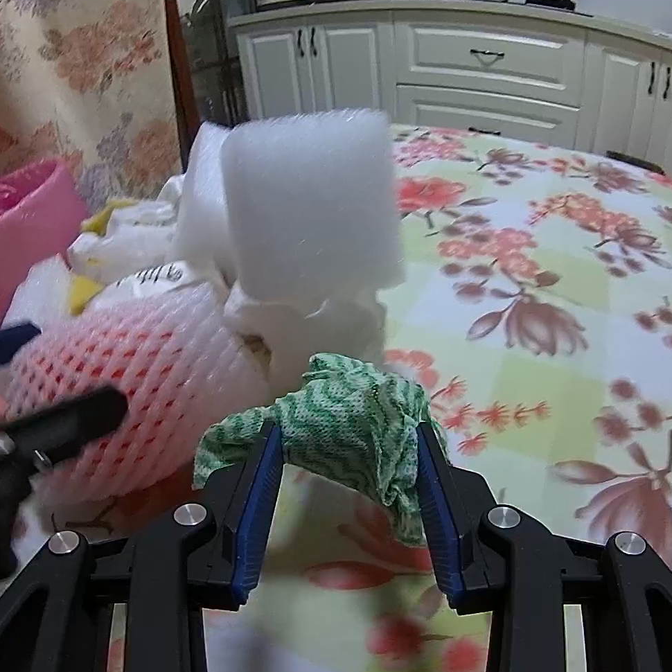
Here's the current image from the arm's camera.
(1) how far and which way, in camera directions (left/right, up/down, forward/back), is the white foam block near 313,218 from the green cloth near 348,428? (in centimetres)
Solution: 1.2 cm left, then 6.7 cm up, then 3.4 cm forward.
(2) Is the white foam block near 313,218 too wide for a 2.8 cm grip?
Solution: Yes.
